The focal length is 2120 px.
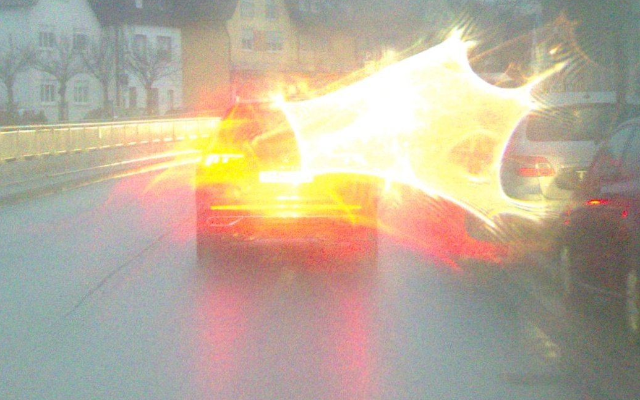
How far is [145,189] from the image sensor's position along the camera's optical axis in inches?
793

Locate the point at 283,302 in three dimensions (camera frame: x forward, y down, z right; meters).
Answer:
(19.97, 0.96, -0.34)

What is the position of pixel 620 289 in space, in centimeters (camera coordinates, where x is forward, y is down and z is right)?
(1273, 53, 180)

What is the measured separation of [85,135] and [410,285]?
2668cm

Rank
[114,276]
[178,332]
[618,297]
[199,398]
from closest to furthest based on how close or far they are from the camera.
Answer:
[199,398] < [618,297] < [178,332] < [114,276]

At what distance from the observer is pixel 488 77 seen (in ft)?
146

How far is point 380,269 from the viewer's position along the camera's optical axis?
2000 cm

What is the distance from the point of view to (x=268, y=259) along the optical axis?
20.0 meters

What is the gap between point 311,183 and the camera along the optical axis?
20016 mm

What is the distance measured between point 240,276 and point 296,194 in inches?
36.8

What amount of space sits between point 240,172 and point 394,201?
58.3 inches

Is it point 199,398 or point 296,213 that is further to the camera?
point 296,213

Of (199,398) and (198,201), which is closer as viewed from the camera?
(199,398)

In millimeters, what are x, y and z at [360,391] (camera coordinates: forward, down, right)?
(11718, 1044, 220)

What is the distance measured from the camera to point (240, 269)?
1996cm

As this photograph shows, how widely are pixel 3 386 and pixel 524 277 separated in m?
9.09

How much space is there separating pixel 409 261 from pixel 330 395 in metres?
8.62

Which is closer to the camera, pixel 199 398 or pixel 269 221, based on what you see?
pixel 199 398

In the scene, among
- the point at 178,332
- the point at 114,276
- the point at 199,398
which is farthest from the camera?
the point at 114,276

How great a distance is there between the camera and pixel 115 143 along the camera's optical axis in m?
49.9

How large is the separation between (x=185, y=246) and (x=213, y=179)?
678mm

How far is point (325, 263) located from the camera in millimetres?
19955

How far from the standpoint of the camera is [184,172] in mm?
19965
